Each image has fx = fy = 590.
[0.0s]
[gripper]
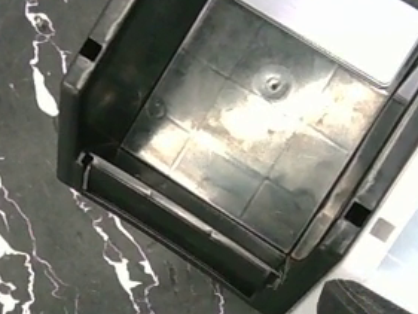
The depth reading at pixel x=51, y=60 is 30.1 cm.
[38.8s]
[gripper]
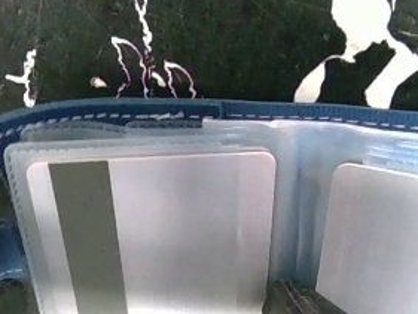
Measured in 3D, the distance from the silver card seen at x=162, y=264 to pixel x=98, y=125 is 3.6 cm.
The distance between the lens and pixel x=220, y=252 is 13.7 cm.
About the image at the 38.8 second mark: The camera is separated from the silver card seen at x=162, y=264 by 13.8 cm.
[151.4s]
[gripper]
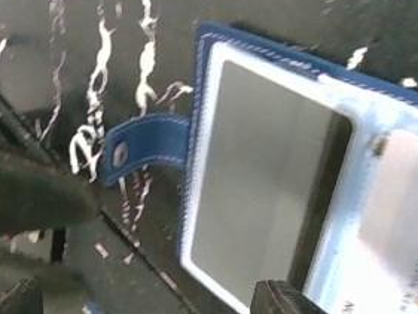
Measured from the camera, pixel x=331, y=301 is 18.5 cm away.
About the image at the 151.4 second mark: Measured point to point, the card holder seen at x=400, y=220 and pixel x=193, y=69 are 10.2 cm apart.
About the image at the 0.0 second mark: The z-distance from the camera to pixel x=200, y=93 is 28.8 cm.
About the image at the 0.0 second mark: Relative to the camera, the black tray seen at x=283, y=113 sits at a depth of 28.3 cm.
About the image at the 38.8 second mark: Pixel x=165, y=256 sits 13.7 cm from the camera.
